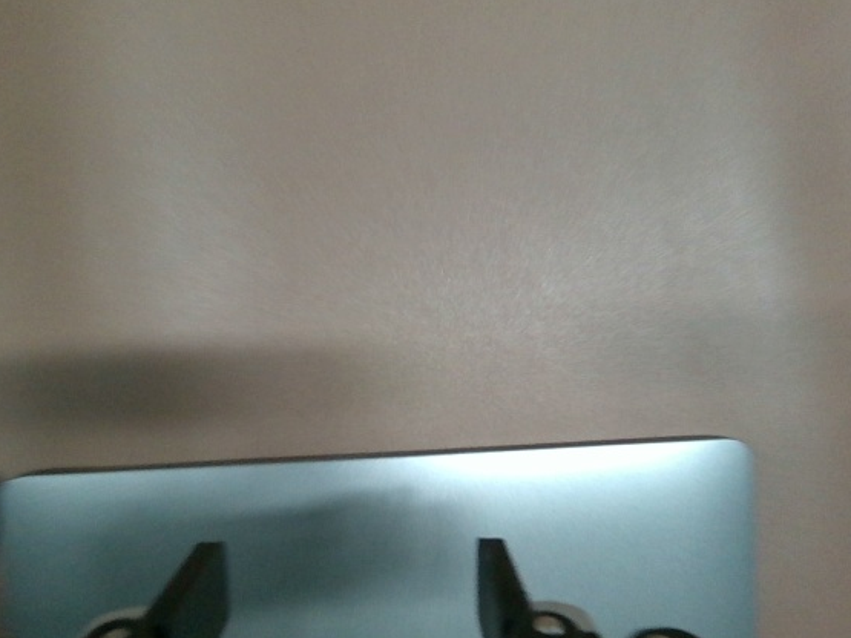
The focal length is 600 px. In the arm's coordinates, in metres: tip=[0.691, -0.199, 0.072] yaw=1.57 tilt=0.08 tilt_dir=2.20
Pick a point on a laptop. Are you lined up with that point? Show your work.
Laptop: at (632, 534)
Spot straight below the gripper: (352, 489)
Gap right in the picture ≈ 0.116 m
Gap up in the picture ≈ -0.024 m
Picture right, in the arm's axes = (cos(yaw), sin(yaw)) = (cos(1.57), sin(1.57)) = (0.001, 1.000)
Picture up, in the arm's axes = (-sin(yaw), cos(yaw)) = (-1.000, 0.001)
Move = gap right × picture right + gap up × picture up = 0.116 × (0.001, 1.000) + (-0.024) × (-1.000, 0.001) = (0.024, 0.116) m
Target = tip + move = (0.691, -0.199) + (0.024, 0.116) = (0.715, -0.083) m
Length of the move = √(0.024² + 0.116²) = 0.118 m
Lined up (within 0.02 m)? 0.118 ≥ 0.02, so no
